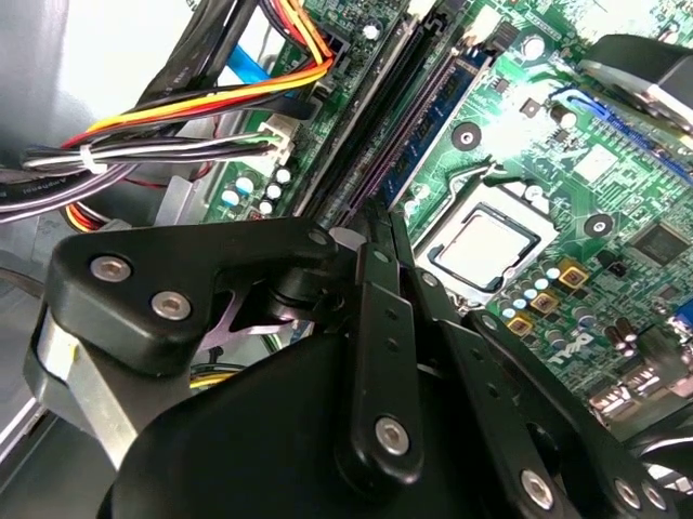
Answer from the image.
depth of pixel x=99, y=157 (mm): 131
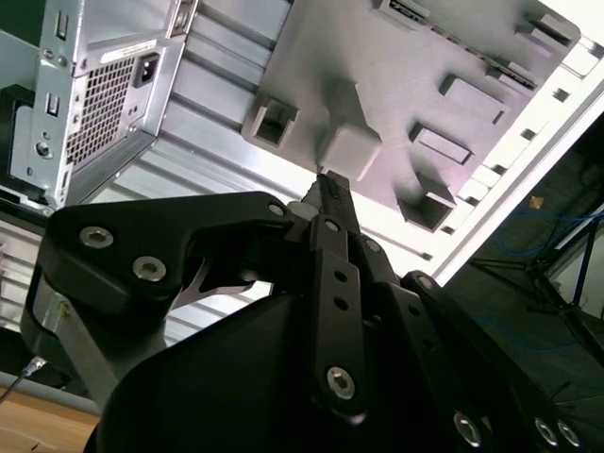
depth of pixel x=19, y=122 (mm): 185
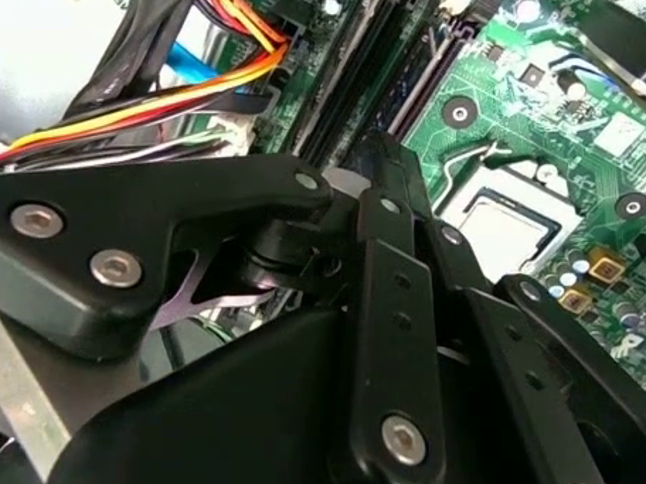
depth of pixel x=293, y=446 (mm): 68
